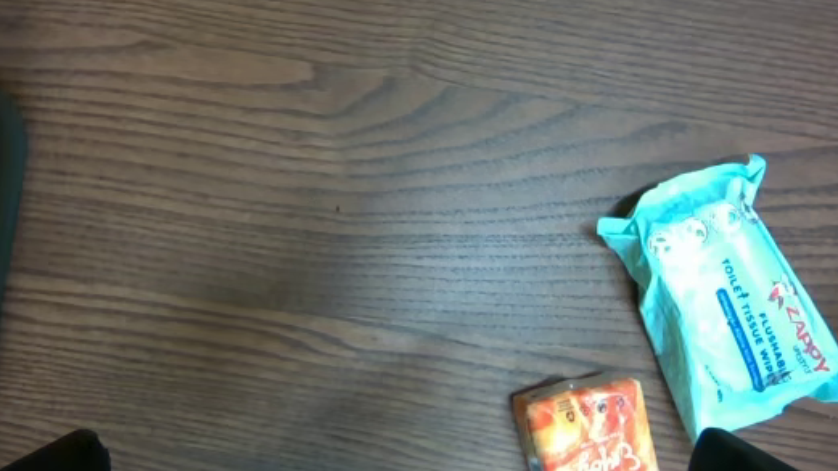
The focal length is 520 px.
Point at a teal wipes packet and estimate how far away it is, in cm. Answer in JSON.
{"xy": [739, 331], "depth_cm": 22.5}
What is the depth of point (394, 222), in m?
0.25
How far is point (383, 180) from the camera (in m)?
0.25
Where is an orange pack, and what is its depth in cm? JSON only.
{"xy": [581, 417], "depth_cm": 22.3}
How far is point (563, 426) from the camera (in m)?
0.22
